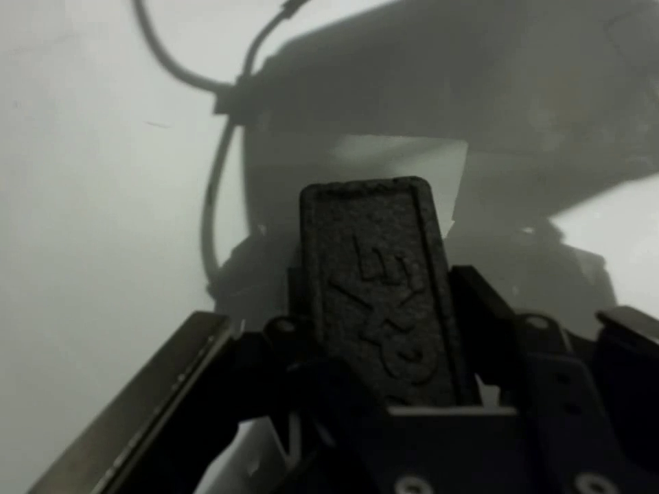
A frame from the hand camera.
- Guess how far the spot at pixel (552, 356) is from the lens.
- 10.8 cm
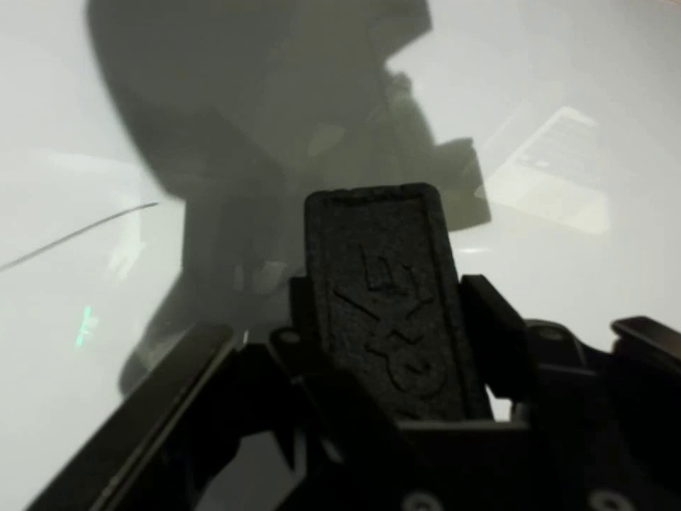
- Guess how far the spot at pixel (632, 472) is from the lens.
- 7.9 cm
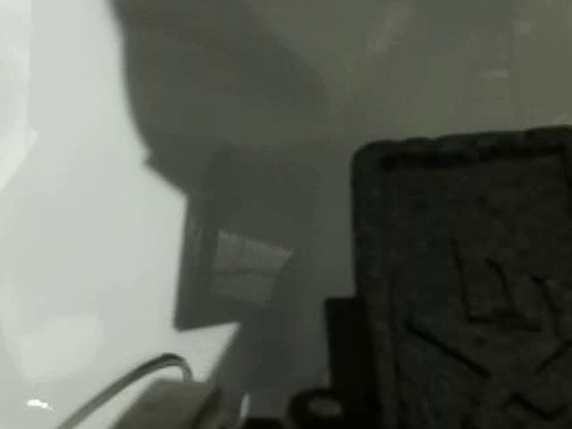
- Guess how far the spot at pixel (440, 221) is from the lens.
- 16.5 cm
